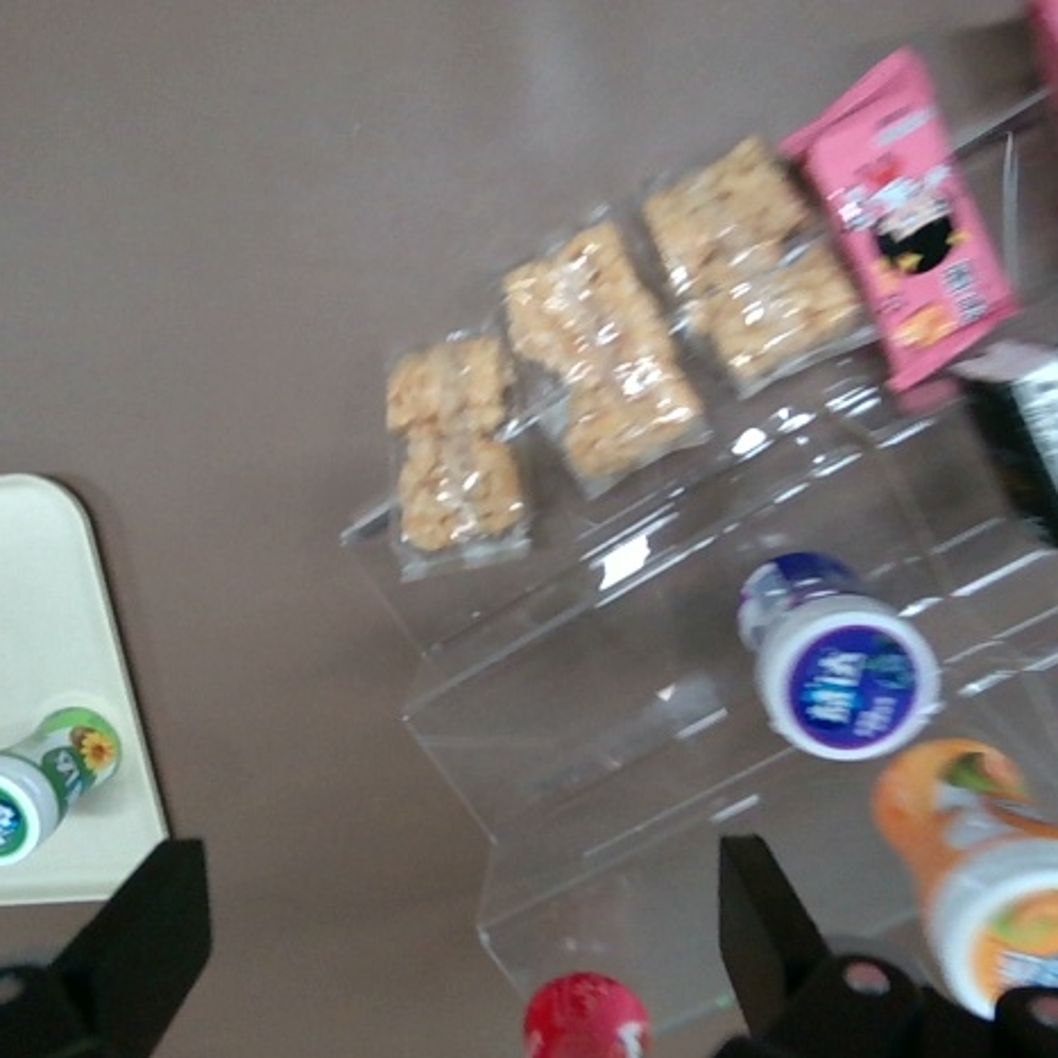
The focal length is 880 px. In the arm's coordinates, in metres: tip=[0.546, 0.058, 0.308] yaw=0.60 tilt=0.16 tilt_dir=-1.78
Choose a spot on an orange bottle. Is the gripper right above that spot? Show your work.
Orange bottle: pixel (1027, 896)
Going straight down, the gripper lands at: (579, 505)
Gap right in the picture ≈ 0.137 m
Gap up in the picture ≈ -0.063 m
Picture right, in the arm's axes = (cos(yaw), sin(yaw)) = (cos(0.60), sin(0.60)) = (0.825, 0.565)
Picture up, in the arm's axes = (-sin(yaw), cos(yaw)) = (-0.565, 0.825)
Move = gap right · picture right + gap up · picture up = 0.137 · (0.825, 0.565) + (-0.063) · (-0.565, 0.825) = (0.149, 0.025) m
Goal = tip + move = (0.546, 0.058) + (0.149, 0.025) = (0.695, 0.083) m
Distance to move = √(0.149² + 0.025²) = 0.151 m
Lined up (within 0.02 m)? 0.151 ≥ 0.02, so no
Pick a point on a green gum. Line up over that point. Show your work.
Green gum: pixel (28, 789)
Going straight down, the gripper lands at: (579, 505)
Gap right in the picture ≈ -0.276 m
Gap up in the picture ≈ -0.133 m
Picture right, in the arm's axes = (cos(yaw), sin(yaw)) = (cos(0.60), sin(0.60)) = (0.825, 0.565)
Picture up, in the arm's axes = (-sin(yaw), cos(yaw)) = (-0.565, 0.825)
Move = gap right · picture right + gap up · picture up = -0.276 · (0.825, 0.565) + (-0.133) · (-0.565, 0.825) = (-0.153, -0.266) m
Goal = tip + move = (0.546, 0.058) + (-0.153, -0.266) = (0.393, -0.208) m
Distance to move = √((-0.153)² + (-0.266)²) = 0.307 m
Lined up before moving (within 0.02 m)? 0.307 ≥ 0.02, so no
